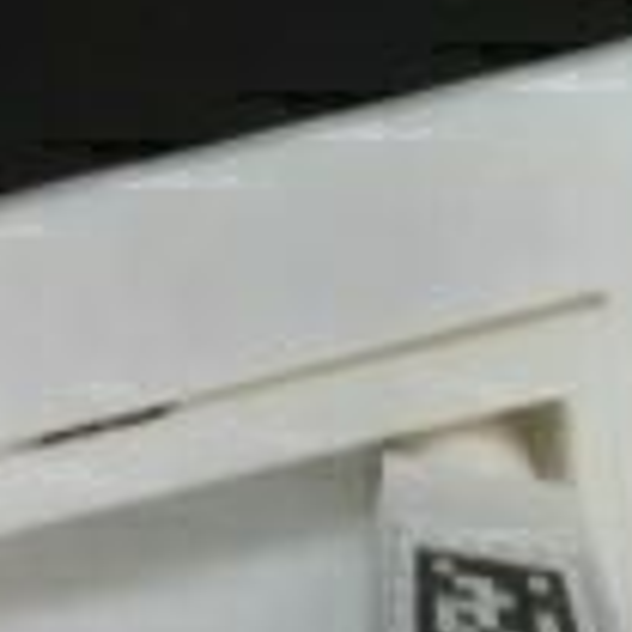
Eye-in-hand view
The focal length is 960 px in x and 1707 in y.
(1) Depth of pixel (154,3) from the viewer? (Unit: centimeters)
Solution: Roughly 17.6 cm.
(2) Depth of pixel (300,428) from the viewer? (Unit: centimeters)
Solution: Roughly 15.3 cm.
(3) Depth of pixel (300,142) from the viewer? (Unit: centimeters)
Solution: Roughly 14.8 cm.
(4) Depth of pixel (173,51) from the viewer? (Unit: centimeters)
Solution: Roughly 17.7 cm.
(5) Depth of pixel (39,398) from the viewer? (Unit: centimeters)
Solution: Roughly 15.5 cm.
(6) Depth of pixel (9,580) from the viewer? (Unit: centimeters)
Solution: Roughly 18.6 cm.
